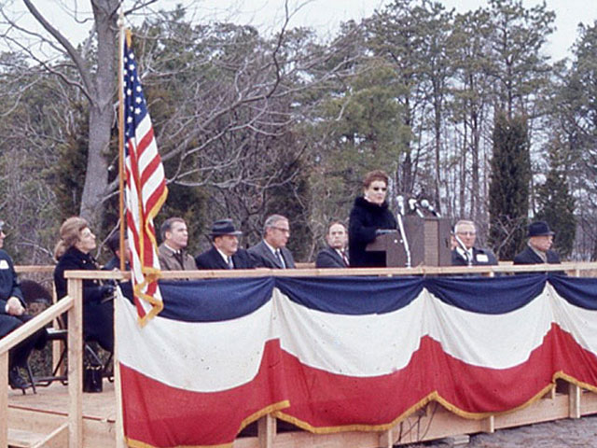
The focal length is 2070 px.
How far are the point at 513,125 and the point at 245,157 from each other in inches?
697

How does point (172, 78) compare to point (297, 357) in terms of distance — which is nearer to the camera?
point (297, 357)

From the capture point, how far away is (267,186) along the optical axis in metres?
38.3

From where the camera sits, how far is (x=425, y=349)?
17.9 m

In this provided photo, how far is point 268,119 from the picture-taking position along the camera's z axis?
4431 centimetres

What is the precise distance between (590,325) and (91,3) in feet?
51.5

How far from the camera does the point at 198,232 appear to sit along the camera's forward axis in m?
40.1

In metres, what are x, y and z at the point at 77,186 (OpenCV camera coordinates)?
(-4.07, -0.70, 38.17)

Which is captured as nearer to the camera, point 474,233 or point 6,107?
point 474,233

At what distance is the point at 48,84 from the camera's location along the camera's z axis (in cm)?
3923

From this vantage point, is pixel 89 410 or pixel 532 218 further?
pixel 532 218

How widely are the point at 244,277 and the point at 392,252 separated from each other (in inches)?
116

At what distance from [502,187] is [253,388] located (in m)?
42.2

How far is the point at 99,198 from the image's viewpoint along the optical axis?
3458 centimetres

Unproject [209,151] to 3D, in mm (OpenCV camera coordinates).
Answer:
(-1995, -1619, 46368)

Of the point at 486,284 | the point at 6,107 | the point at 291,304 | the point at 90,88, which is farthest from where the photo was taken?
the point at 6,107

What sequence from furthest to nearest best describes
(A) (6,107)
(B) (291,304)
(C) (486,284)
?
1. (A) (6,107)
2. (C) (486,284)
3. (B) (291,304)

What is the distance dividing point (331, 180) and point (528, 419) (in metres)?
41.0

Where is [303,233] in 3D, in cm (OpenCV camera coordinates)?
(11, 21, 4469)

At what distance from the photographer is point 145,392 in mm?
14145

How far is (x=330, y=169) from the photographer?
207 ft

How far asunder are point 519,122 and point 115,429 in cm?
4457

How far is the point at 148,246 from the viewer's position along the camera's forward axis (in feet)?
45.1
